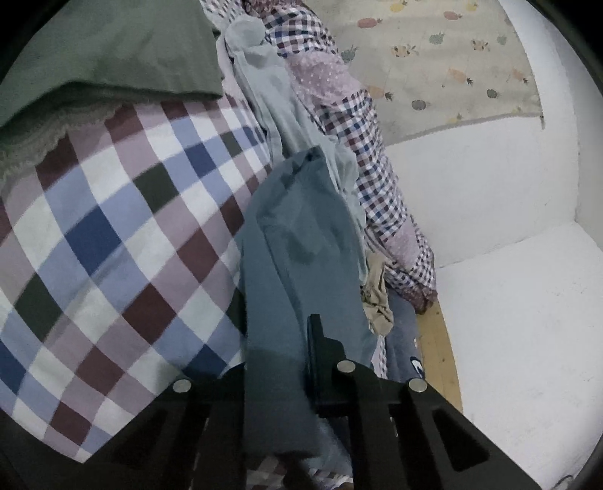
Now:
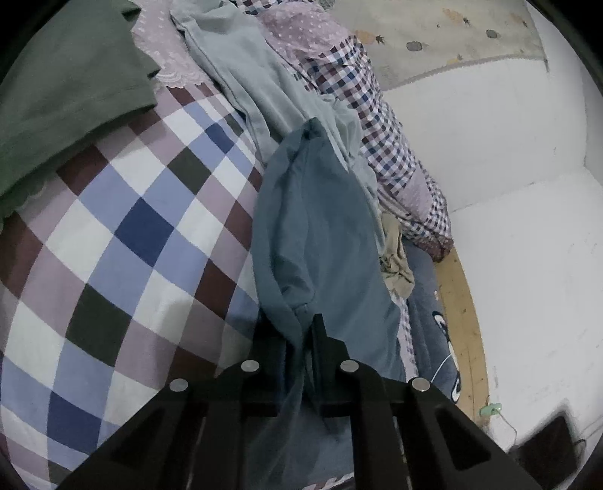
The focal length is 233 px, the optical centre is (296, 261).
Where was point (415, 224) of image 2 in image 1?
[400, 273]
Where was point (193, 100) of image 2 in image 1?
[237, 106]
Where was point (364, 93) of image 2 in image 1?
[366, 143]
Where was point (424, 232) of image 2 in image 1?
[409, 282]
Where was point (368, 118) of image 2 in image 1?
[366, 166]
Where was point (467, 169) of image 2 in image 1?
[457, 226]
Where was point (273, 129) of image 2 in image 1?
[284, 147]
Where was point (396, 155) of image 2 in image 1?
[388, 204]
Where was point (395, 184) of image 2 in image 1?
[384, 231]
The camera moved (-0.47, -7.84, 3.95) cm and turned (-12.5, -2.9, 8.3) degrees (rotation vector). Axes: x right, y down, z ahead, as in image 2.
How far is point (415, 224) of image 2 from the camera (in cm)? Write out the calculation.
In image 1: (400, 273)
Lens distortion: too large to triangulate
Depth ≈ 104.7 cm
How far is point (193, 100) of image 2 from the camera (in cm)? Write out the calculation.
In image 1: (237, 106)
Lens distortion: too large to triangulate
Depth ≈ 12.9 cm
